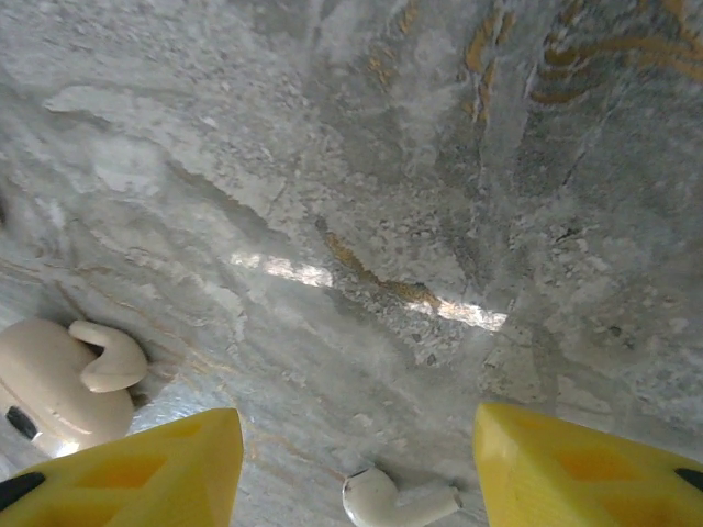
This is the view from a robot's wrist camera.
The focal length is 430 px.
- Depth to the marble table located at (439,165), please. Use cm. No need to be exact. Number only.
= 8
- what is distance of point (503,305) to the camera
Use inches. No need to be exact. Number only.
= 4
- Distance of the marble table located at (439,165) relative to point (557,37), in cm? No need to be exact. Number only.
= 3
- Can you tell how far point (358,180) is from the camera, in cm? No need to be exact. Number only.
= 9
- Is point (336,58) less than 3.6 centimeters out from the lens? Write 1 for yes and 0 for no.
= 0
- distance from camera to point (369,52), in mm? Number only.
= 79
